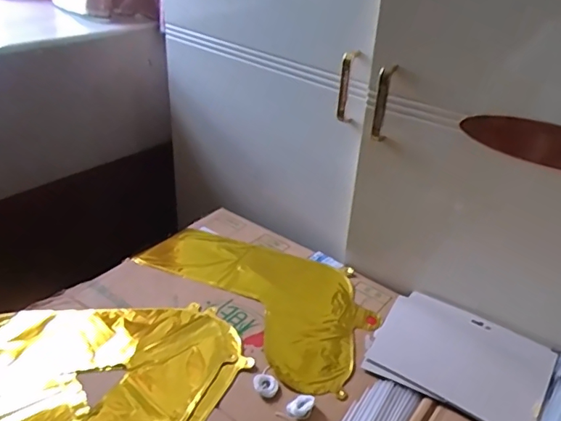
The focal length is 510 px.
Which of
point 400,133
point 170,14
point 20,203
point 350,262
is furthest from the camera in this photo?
point 170,14

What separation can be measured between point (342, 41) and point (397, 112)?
1042mm

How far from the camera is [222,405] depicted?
1.930ft

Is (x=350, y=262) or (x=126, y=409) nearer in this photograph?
(x=126, y=409)

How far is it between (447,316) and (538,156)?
0.263 metres

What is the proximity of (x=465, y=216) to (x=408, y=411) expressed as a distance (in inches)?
11.08

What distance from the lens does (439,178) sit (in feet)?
2.331

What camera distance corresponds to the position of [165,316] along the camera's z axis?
711mm

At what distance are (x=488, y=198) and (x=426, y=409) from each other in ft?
0.953

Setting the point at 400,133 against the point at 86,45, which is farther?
the point at 86,45

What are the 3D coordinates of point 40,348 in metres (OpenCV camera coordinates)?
(-0.303, 0.175, 0.643)

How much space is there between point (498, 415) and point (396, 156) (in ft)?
1.146

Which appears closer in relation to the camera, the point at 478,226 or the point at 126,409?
the point at 126,409

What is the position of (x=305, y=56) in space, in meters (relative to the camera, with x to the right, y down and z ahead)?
(0.080, -0.483, 1.595)

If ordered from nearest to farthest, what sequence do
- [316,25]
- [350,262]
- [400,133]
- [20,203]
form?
[400,133] → [350,262] → [20,203] → [316,25]

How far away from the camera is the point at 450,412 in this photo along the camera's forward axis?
596mm

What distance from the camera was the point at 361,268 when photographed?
81.7cm

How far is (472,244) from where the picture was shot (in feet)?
2.389

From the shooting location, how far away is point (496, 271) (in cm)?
72.1

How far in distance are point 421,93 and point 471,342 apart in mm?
341

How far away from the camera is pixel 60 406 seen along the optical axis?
57.9 centimetres

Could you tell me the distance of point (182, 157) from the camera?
117.1 centimetres

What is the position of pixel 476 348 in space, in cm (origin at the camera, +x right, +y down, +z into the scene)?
(26.3, 18.5, 68.4)
